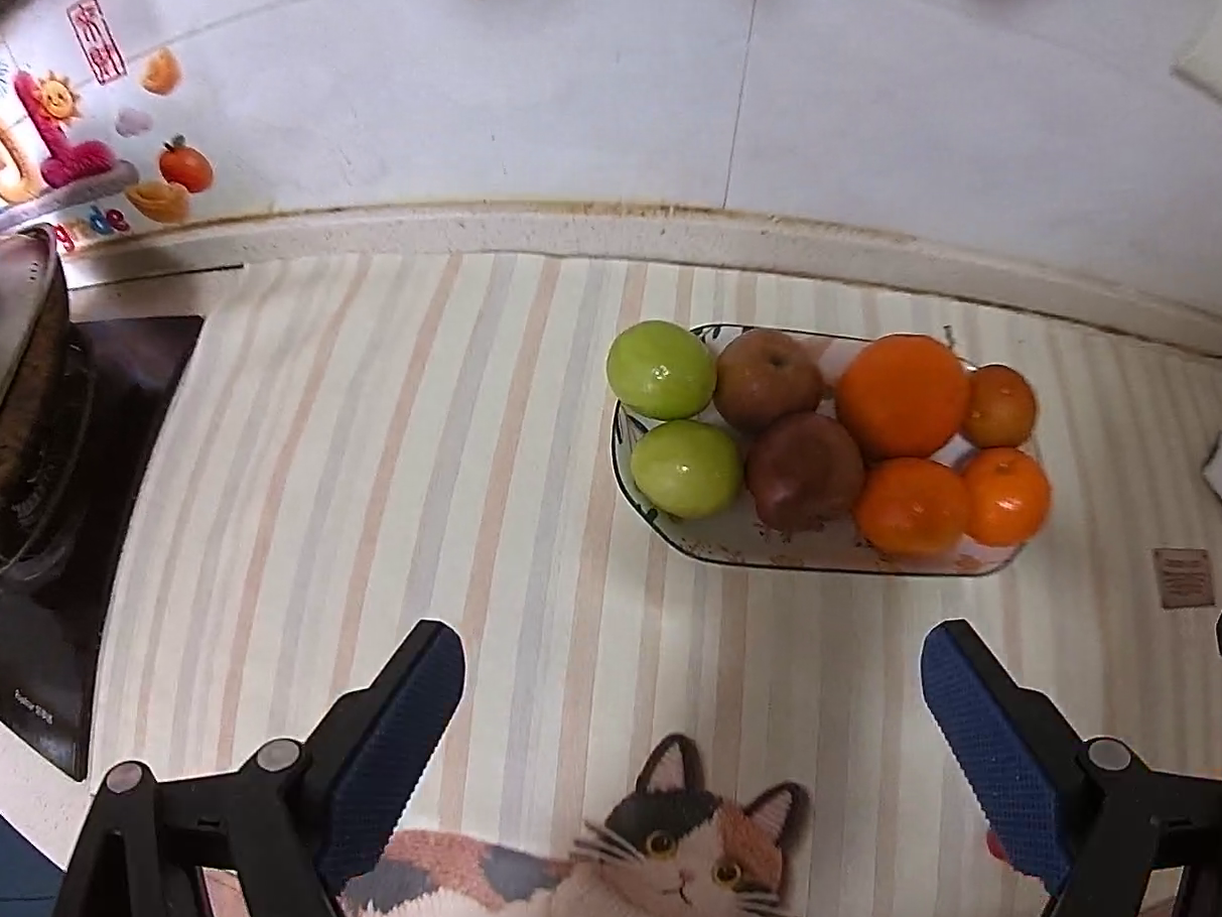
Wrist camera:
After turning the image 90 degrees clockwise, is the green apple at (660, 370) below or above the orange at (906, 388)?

above

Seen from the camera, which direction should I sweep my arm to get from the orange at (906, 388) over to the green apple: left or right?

left

